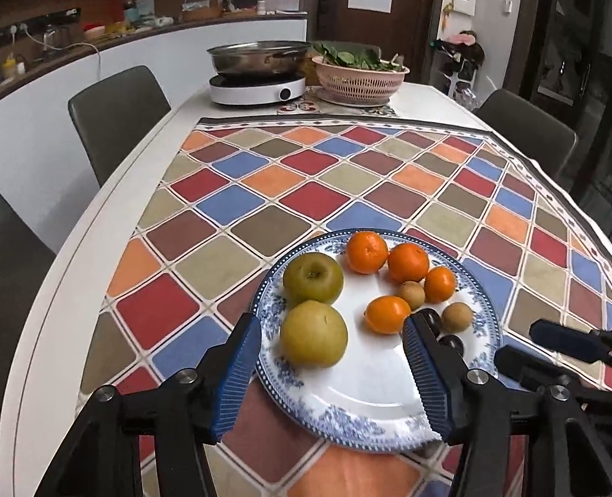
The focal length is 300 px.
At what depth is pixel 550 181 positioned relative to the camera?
18.28 inches

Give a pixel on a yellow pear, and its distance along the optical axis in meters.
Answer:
(313,334), 0.190 meters

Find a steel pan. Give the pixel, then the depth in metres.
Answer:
[257,74], 0.599 metres

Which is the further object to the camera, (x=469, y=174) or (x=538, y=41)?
(x=538, y=41)

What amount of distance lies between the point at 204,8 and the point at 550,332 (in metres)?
2.117

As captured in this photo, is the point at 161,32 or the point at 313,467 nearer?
the point at 313,467

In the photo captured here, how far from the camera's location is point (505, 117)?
65.6cm

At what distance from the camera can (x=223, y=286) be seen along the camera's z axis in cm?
27.4

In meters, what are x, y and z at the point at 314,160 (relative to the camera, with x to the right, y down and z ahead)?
(0.013, -0.137, 0.452)

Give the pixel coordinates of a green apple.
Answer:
(313,278)

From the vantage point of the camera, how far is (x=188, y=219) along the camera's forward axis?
1.131 ft

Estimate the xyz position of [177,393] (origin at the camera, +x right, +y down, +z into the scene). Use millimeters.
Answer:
(-37, 41, 72)

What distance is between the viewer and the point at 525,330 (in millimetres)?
230

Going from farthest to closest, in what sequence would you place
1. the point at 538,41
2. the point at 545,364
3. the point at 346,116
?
the point at 538,41, the point at 346,116, the point at 545,364

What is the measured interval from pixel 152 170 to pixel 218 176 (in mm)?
131

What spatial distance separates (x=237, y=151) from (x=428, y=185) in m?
0.315

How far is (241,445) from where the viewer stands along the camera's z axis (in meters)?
0.172

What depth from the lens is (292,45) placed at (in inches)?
26.92

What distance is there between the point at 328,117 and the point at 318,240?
0.404 metres

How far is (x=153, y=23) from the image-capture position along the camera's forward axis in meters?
1.309

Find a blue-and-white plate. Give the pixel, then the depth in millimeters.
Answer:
(373,423), 176 millimeters
